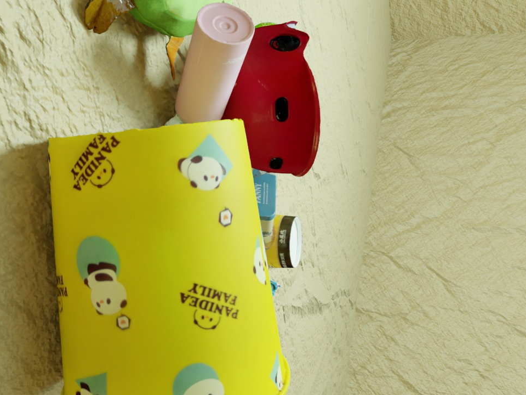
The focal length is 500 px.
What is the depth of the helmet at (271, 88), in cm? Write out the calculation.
Endpoints: (271, 25), (271, 172)
True size ≈ 21.2 cm
Size in the image = 172 - 25 = 147 px
Distance = focal length · true size / size in the image = 500 · 21.2 / 147 = 72.1 cm
